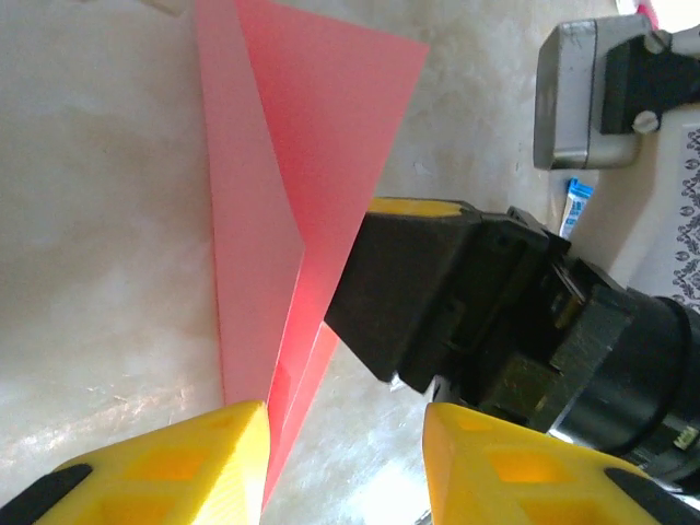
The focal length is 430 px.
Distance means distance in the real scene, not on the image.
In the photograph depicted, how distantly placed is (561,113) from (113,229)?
0.439 feet

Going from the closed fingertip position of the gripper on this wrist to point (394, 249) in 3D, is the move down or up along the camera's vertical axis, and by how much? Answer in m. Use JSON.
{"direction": "up", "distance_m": 0.039}

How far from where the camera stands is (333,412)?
0.205 m

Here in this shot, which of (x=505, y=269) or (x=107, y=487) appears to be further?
(x=505, y=269)

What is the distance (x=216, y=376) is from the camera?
0.160 meters

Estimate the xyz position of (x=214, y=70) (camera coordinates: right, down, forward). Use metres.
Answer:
(-0.042, -0.065, 0.142)

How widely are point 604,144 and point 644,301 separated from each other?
53 mm

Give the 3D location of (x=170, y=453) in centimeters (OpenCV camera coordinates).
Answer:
(-2.9, 3.1, 7.1)

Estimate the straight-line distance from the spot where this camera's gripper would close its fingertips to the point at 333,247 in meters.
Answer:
0.058

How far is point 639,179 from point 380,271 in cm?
7.6

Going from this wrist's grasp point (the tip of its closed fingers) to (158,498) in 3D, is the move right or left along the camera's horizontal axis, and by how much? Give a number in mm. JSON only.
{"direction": "left", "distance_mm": 26}

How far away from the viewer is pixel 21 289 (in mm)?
116

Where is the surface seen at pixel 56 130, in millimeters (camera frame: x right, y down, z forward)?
(-79, -38, 118)

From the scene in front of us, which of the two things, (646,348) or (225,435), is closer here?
(225,435)

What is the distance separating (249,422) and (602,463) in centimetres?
5.9

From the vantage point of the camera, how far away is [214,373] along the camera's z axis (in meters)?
0.160

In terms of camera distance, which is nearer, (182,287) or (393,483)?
(182,287)

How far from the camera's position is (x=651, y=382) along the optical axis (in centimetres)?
12.3

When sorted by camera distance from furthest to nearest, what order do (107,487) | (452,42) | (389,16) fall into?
(452,42), (389,16), (107,487)

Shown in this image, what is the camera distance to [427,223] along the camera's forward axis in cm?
12.6

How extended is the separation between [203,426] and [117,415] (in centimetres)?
7.8

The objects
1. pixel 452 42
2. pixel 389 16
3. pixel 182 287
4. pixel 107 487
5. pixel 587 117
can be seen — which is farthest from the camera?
pixel 452 42

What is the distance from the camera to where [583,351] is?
0.102m

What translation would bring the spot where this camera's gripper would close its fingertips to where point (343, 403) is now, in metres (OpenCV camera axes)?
(0.000, 0.032, 0.116)

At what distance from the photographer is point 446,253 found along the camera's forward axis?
12.5 cm

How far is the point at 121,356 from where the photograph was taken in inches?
5.36

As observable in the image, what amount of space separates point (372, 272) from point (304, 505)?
0.129 meters
